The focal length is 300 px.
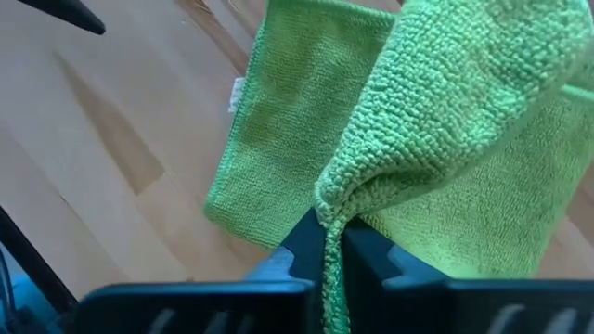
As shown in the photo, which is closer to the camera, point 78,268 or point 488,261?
point 488,261

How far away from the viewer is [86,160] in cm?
22.2

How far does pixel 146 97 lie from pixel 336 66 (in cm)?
13.2

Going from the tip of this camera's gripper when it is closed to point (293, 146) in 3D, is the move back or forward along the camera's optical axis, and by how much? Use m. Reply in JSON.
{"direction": "forward", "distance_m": 0.077}

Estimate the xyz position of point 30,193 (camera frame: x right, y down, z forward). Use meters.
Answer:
(-0.212, 0.020, 0.235)

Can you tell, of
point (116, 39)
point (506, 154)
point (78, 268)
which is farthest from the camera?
point (78, 268)

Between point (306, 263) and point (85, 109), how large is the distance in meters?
0.23

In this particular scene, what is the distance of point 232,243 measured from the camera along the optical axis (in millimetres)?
211

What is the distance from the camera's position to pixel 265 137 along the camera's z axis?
188 mm

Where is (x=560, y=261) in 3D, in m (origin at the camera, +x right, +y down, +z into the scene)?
(0.153, 0.055, 0.176)

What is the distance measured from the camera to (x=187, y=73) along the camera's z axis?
0.20 metres

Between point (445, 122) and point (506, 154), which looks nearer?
point (445, 122)

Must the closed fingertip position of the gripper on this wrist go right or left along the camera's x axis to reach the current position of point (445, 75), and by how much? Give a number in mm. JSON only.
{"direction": "right", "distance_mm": 35}

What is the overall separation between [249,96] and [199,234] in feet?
0.34

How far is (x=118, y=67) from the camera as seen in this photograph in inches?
8.20

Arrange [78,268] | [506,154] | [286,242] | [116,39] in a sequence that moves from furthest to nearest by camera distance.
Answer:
[78,268], [116,39], [506,154], [286,242]

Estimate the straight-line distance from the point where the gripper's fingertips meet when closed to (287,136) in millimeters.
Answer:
88

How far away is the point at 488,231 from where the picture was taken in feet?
0.54

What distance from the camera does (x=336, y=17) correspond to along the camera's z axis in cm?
17.2

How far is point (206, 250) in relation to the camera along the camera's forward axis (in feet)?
0.70

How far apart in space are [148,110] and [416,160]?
0.19 m

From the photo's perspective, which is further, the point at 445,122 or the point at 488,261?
the point at 488,261

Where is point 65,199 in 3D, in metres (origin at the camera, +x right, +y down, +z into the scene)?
(-0.181, 0.024, 0.230)

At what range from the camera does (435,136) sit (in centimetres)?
9.2

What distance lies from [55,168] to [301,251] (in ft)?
0.80

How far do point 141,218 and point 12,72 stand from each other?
0.478 feet

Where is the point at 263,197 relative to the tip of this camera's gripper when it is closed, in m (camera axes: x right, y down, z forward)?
(-0.034, 0.000, 0.080)
